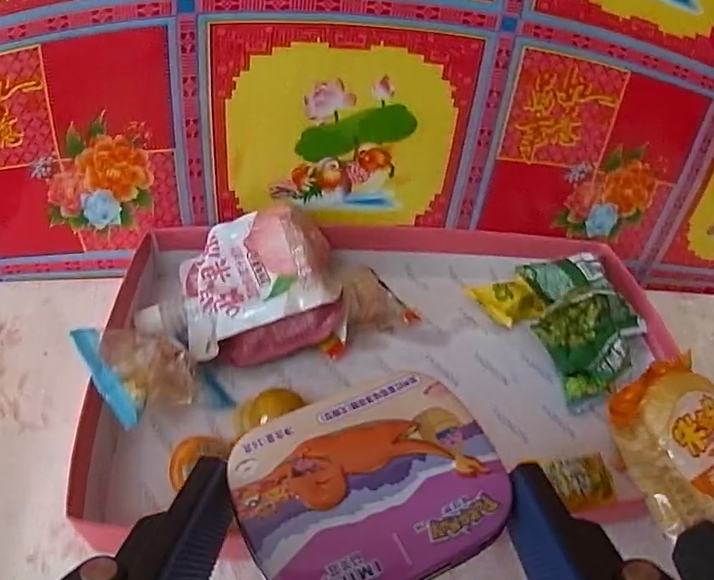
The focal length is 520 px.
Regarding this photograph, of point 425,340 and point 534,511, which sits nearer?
point 534,511

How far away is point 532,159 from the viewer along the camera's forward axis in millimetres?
266

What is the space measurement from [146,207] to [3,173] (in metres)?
0.09

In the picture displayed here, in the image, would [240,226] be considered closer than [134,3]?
No

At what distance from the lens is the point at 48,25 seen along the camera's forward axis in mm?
186

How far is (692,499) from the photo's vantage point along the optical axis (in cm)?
10.7

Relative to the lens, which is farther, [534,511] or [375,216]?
[375,216]

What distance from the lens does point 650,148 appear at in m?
0.26

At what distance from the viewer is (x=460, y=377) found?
0.815ft

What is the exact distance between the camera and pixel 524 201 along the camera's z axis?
285 mm

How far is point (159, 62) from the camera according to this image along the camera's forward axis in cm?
21.1

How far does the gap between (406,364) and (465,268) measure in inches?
3.23

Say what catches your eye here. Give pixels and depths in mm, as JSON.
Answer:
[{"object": "purple tin", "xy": [371, 501], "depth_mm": 100}, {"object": "tray", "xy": [119, 475], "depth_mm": 189}]

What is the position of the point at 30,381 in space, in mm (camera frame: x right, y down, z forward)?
(-163, 42, 219)

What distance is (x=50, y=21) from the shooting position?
0.607ft

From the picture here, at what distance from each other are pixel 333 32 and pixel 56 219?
181 mm

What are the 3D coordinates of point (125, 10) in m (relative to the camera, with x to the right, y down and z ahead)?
(-0.103, -0.127, 0.191)

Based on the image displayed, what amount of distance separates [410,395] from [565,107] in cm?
20.0
